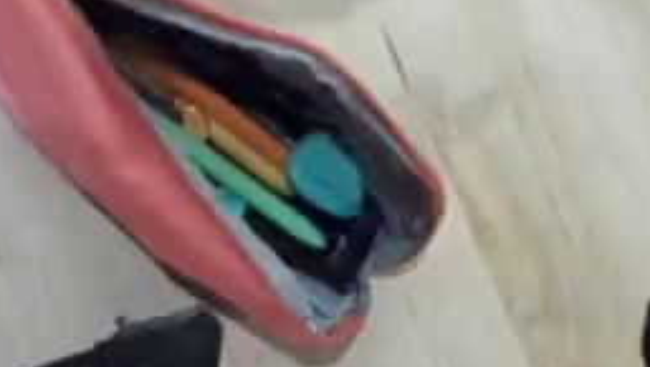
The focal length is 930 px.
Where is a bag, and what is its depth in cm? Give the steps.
Location: (24, 46)
Endpoints: (95, 207), (242, 20)
Size in pixels = sqrt((242 - 95)^2 + (207 - 20)^2) = 238 px
Physical size: about 10.0 cm
Distance from the camera = focal length * physical size / size in pixels = 930 * 10.0 / 238 = 39.1 cm
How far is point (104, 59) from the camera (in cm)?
35.2
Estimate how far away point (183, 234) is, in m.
0.36
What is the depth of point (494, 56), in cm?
48.1
